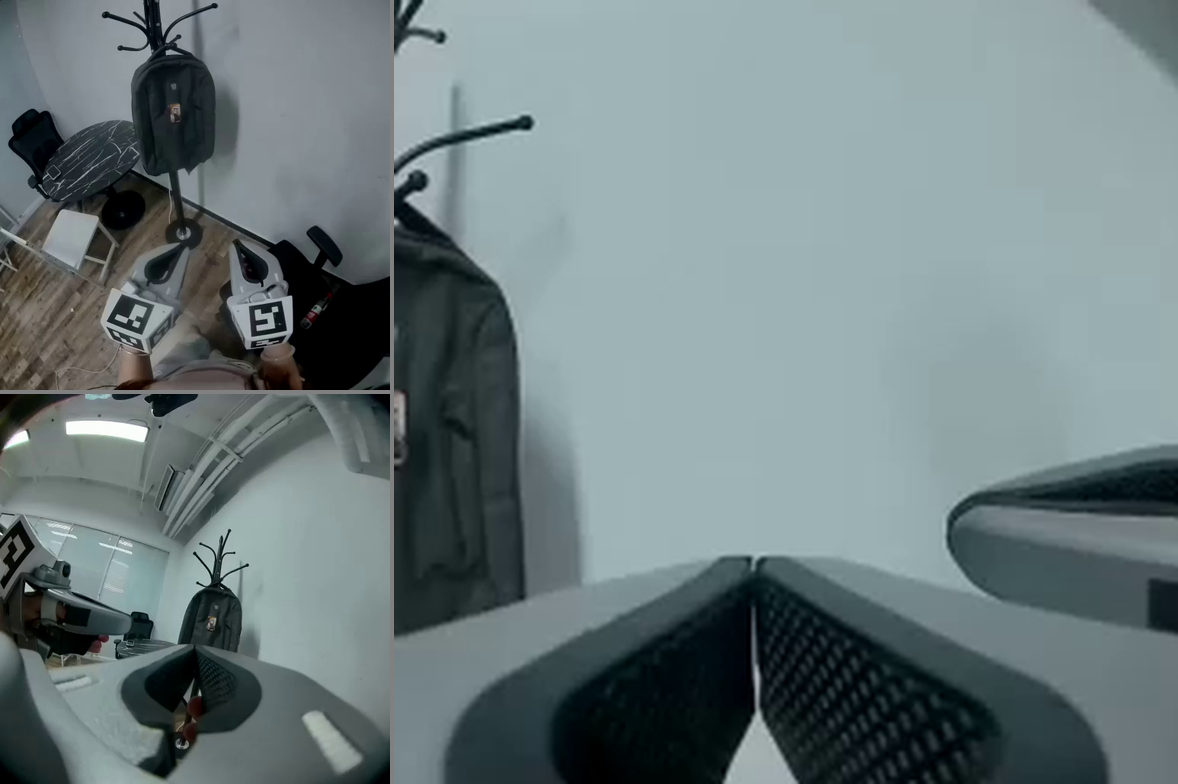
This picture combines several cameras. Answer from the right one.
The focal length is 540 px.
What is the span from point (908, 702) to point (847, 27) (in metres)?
1.008

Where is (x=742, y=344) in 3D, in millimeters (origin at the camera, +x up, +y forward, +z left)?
(69, 800, 64)

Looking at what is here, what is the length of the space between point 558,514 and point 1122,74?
1.313m

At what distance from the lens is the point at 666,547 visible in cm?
78.8

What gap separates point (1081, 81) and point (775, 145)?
2.096 feet

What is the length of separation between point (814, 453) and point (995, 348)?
0.337m

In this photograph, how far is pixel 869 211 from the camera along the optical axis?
82.4cm

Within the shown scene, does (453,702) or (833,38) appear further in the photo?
(833,38)

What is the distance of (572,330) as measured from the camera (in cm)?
76.5

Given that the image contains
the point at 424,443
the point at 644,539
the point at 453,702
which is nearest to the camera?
the point at 453,702

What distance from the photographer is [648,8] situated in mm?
769

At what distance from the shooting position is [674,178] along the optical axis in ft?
2.562

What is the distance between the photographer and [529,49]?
74.2cm

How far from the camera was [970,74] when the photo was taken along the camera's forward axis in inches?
33.38

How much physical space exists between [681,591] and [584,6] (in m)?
1.010

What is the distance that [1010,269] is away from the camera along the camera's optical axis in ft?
2.817

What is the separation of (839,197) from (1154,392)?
0.670 m

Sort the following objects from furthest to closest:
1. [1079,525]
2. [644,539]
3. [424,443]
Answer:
[644,539], [424,443], [1079,525]

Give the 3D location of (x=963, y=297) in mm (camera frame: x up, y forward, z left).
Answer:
(146, 847, -286)

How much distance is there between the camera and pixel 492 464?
0.549 meters

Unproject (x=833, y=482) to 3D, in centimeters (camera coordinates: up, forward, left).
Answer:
(-13.6, 82.1, -7.0)

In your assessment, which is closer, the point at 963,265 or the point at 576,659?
the point at 576,659

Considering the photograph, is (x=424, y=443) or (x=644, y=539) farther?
(x=644, y=539)
